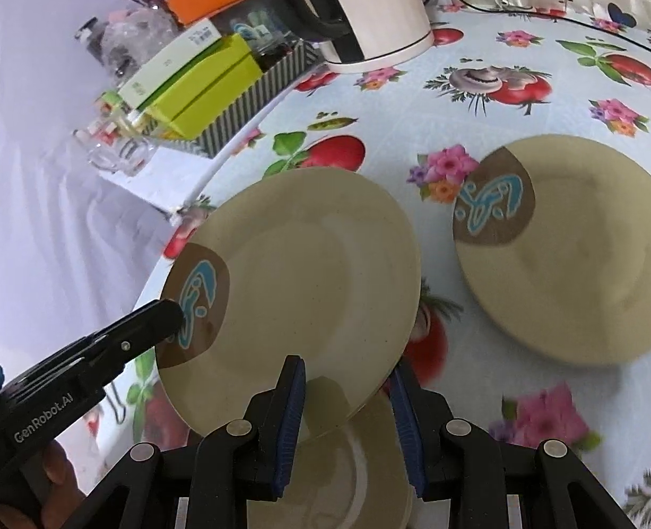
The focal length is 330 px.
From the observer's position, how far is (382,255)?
5.36 inches

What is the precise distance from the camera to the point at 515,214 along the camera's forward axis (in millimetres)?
162

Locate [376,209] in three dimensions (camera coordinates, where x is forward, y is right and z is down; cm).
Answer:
(14.5, 2.3, -2.5)

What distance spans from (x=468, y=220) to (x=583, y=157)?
3.81 inches

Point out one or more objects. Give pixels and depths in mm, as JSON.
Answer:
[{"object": "round beige ceramic plate", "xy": [313, 292], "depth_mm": 152}]

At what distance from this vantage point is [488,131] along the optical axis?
0.695 feet

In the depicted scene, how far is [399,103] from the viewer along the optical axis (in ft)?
0.893

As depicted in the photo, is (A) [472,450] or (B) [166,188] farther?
(B) [166,188]

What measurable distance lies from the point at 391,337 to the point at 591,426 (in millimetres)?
112

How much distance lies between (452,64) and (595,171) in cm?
20.1

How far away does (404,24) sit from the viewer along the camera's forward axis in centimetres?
28.2

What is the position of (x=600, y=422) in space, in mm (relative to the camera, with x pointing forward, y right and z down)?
(99, 129, 73)

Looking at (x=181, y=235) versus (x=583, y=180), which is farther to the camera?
(x=181, y=235)

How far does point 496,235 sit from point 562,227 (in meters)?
0.042

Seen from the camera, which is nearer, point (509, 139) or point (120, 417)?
point (509, 139)

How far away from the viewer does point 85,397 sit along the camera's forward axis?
98 millimetres

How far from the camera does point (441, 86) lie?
10.33 inches

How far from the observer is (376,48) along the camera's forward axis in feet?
0.991
